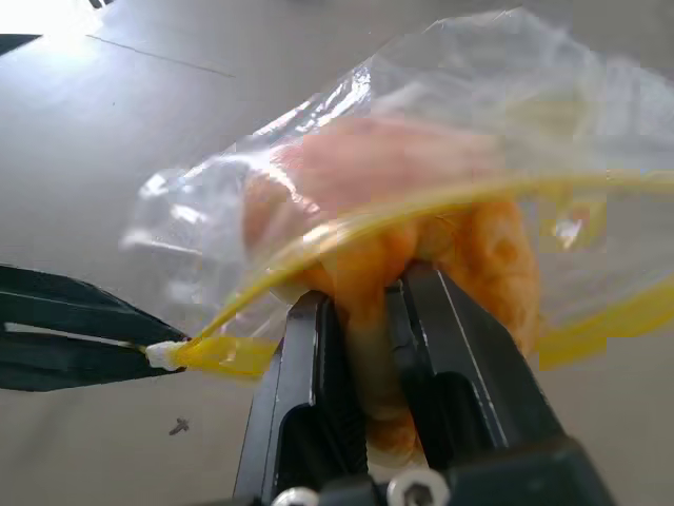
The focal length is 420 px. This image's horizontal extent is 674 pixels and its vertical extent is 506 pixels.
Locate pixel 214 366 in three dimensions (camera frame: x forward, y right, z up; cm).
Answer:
(10.7, -3.0, -2.9)

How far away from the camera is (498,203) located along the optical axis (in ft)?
0.313

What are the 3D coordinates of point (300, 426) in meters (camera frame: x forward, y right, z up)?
(0.063, -0.005, -0.027)

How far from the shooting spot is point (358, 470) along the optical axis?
0.226 ft

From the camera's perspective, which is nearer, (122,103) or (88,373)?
(88,373)

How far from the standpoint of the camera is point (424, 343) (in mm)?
66

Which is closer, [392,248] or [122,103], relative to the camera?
[392,248]

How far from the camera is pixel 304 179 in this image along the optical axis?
9.5cm

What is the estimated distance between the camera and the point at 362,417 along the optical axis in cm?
8.0

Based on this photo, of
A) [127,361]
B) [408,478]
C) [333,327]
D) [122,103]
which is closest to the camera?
[408,478]

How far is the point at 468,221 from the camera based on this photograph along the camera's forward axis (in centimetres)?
9.4

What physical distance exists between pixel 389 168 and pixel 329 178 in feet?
0.045

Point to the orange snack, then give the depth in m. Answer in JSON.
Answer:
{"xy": [421, 244], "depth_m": 0.089}

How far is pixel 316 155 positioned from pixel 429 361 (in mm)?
57

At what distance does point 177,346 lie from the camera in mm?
110

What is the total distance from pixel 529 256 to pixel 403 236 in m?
0.038

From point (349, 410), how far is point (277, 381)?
0.048ft

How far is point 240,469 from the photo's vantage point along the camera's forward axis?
0.198 feet
